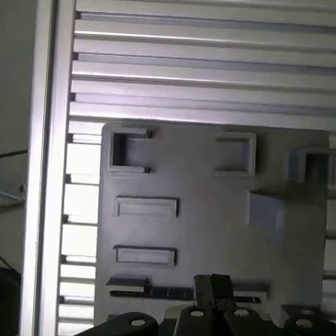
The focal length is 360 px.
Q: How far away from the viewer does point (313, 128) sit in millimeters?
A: 345 mm.
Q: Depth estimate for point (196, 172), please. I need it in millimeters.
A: 343 mm.
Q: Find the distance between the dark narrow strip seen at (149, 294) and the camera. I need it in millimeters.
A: 333 mm.
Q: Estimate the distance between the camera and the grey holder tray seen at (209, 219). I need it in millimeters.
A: 341 mm.
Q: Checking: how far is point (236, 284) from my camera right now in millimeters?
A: 339 mm.
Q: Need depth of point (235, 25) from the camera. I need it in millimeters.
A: 349 mm.
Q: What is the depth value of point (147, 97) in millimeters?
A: 354 mm.
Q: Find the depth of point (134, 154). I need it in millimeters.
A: 347 mm.
